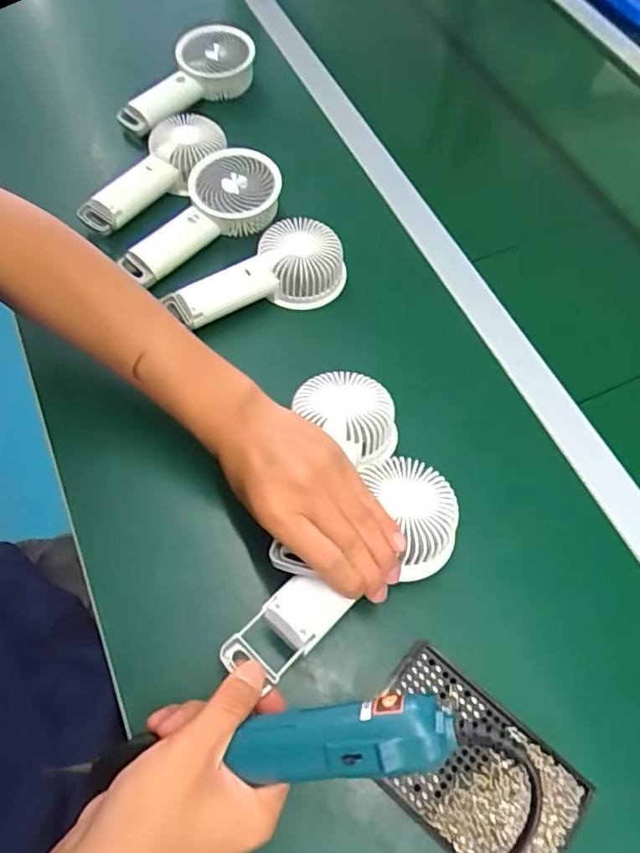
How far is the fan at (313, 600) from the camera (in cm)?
37.5
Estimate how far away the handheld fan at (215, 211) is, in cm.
54.6
